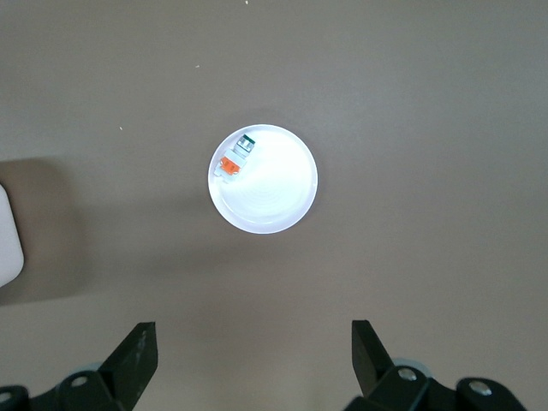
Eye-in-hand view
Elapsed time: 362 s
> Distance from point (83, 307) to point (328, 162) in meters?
~0.522 metres
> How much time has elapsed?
362 seconds
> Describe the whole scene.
A round white plate sits on a plain grey-brown surface, with a small white, orange and dark green item near its upper left edge. Two black gripper fingers show at the bottom of the view. Part of a white object with a rounded corner pokes in at the left and casts a shadow.
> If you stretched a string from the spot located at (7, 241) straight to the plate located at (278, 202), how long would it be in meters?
~0.463 metres
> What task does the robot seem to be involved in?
It seems to be picking up a small item from a dish or placing it there.
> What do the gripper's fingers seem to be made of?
They seem to be made of black plastic, with metal screws.
